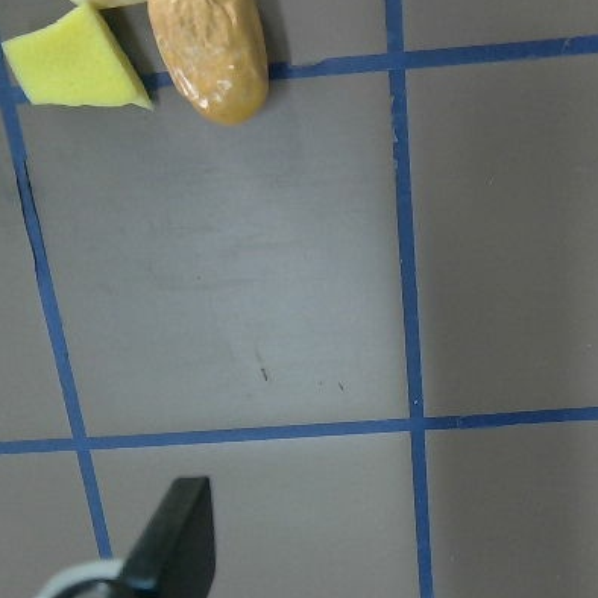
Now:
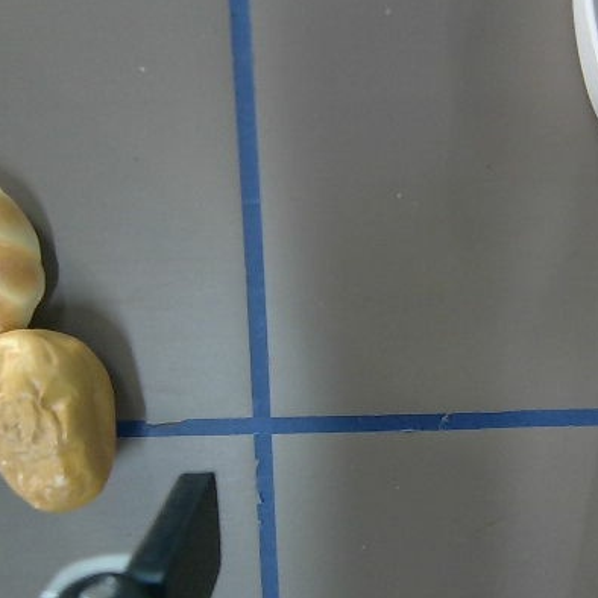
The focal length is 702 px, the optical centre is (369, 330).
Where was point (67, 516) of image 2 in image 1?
[221, 164]
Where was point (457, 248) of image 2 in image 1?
out of view
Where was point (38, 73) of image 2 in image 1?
out of view
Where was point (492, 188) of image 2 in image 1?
out of view
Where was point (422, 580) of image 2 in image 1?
[547, 209]
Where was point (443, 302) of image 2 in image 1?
out of view
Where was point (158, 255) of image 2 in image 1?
out of view
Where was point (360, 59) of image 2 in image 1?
out of view
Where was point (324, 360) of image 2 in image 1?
out of view
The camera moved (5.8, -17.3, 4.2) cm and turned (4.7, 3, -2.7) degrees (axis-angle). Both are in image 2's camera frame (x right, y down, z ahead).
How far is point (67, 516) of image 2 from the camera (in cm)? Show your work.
Match in image 1: (221, 164)
Lens distortion: small
Without the rotation = (221, 164) rotated by (-4.7, -3, 2.7) degrees = (192, 215)
Disparity in y = 215 − 516 = -301 px
Pixels from centre = 215 − 330 = -115 px
Depth = (focal length × move down − pixels from centre × move ahead) ÷ disparity = (702 × (-17.3) − (-115) × 4.2) ÷ (-301) = (-12144.6 − (-483)) ÷ (-301) = -11661.6 ÷ (-301) = 38.7 cm
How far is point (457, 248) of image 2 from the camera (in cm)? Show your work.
Match in image 1: out of view, so can't triangulate
Depth ≈ 36.3 cm
